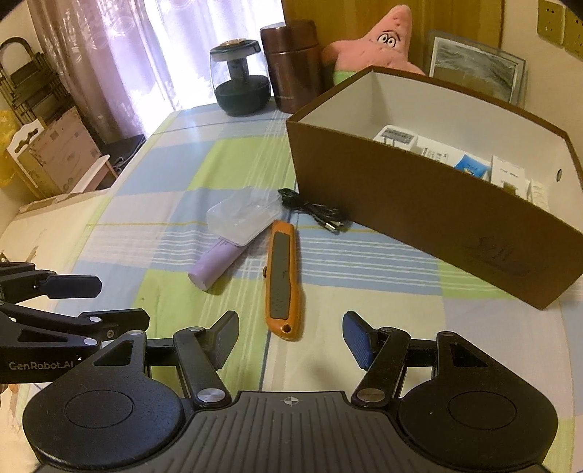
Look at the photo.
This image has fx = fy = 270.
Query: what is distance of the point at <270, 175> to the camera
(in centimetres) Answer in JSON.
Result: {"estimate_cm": 39.6}
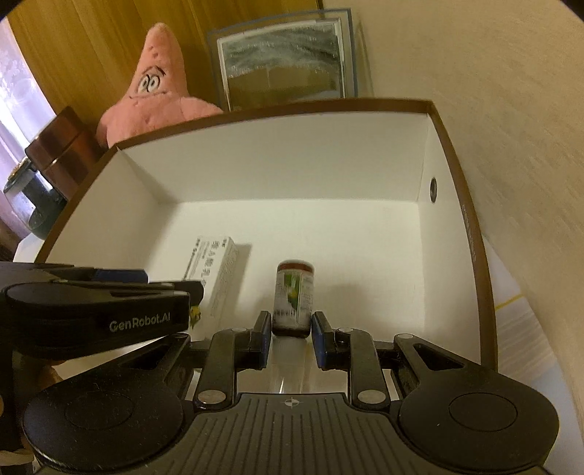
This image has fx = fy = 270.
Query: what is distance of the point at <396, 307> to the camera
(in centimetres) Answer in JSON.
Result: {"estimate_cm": 21.0}
